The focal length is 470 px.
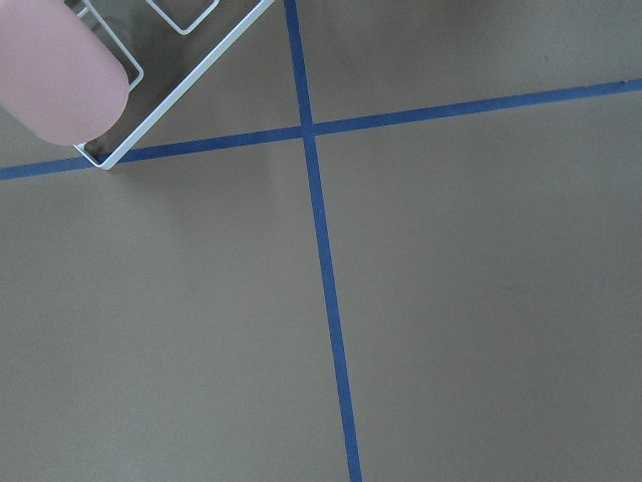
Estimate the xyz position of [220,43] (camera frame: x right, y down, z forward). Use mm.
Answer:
(-83, -164, 383)

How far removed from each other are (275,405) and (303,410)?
24 millimetres

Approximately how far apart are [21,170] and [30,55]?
0.526 ft

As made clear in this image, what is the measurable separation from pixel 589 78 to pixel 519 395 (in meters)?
0.269

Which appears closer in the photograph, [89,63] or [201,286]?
[89,63]

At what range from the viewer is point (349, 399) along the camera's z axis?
0.385 metres

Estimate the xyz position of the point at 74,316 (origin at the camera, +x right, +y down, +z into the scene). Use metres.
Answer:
(-0.206, 0.061, 0.389)

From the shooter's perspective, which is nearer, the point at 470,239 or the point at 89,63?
the point at 89,63

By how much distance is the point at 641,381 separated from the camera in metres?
0.383

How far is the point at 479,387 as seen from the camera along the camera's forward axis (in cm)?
38.5

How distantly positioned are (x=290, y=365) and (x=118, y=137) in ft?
0.780

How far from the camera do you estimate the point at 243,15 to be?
0.390 meters

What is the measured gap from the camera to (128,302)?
15.29 inches

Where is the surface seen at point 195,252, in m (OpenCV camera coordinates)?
(-0.105, 0.007, 0.389)

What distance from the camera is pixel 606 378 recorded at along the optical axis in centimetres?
38.4

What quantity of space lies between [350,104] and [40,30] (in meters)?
0.223

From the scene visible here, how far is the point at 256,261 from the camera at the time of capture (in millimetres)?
388

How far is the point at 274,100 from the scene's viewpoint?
0.390 metres

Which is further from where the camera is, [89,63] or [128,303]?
[128,303]

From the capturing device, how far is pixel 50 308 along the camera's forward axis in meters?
0.389

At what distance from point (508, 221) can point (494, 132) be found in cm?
7.5
